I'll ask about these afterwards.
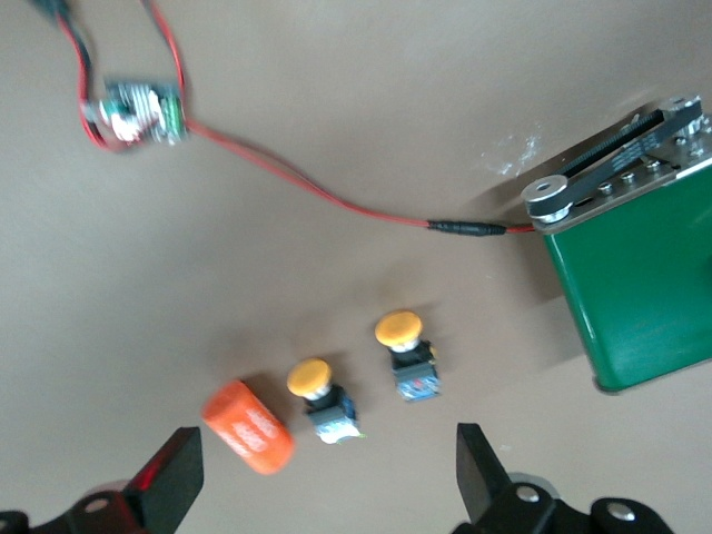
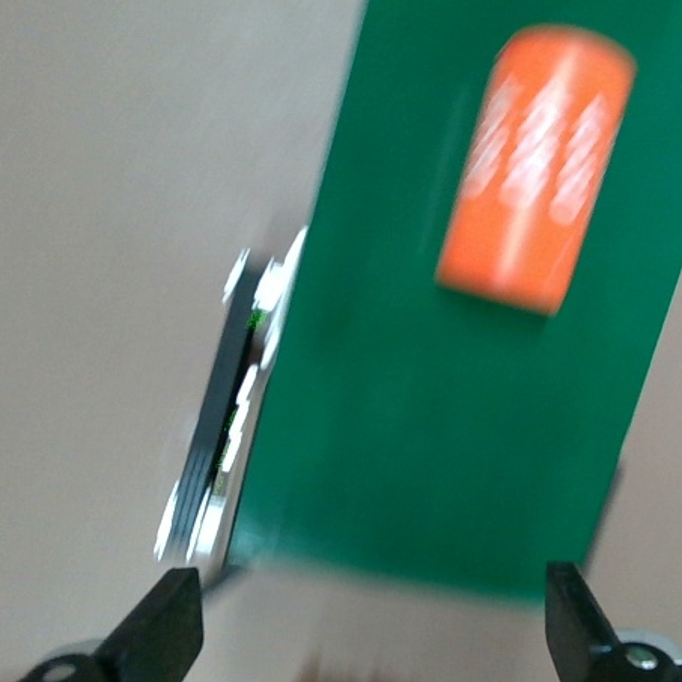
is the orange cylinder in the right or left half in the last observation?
right
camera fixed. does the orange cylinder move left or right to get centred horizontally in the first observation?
right
